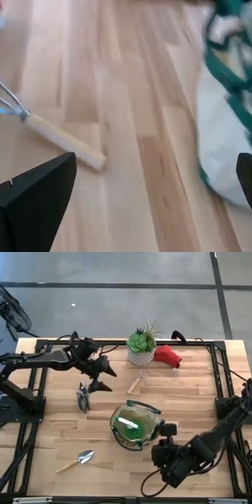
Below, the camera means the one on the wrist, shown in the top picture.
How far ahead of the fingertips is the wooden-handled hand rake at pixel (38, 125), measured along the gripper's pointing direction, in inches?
5.0 in ahead.

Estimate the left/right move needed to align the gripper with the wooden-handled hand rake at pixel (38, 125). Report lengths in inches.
Estimate: 4.5 in left.

